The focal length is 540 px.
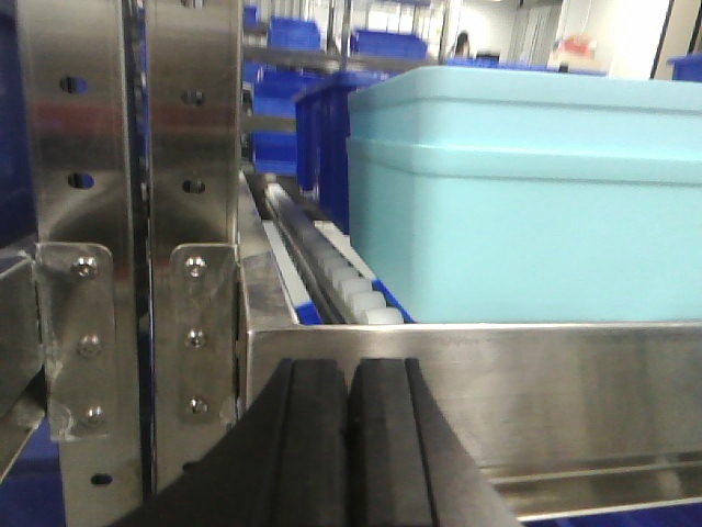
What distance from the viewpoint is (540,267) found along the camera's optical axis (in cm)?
30.5

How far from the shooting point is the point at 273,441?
7.9cm

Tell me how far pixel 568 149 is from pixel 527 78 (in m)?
0.046

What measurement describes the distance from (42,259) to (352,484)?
0.858ft

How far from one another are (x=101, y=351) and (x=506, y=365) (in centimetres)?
22.7

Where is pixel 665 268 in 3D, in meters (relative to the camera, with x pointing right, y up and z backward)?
(0.191, -0.017, -0.320)

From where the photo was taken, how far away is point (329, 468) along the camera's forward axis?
2.98 inches

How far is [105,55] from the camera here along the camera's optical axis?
0.257 metres

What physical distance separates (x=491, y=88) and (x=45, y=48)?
8.62 inches

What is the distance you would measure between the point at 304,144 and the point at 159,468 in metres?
0.538

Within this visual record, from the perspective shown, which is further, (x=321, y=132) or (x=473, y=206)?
(x=321, y=132)

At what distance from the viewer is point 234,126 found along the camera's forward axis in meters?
0.296

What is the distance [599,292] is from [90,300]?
289 millimetres

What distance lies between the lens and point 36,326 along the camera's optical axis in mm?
298

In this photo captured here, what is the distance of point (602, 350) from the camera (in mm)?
266

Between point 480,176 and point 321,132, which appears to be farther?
point 321,132

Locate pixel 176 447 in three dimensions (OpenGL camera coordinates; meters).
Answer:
(-0.101, -0.130, -0.341)

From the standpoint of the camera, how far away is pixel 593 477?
11.10 inches

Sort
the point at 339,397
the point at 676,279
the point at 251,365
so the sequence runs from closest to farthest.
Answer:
the point at 339,397 < the point at 251,365 < the point at 676,279

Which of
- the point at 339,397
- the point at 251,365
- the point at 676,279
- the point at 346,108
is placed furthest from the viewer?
the point at 346,108

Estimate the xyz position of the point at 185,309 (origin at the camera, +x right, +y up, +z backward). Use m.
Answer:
(-0.089, -0.040, -0.316)

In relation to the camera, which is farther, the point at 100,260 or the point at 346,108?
the point at 346,108

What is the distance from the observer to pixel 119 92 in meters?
0.263
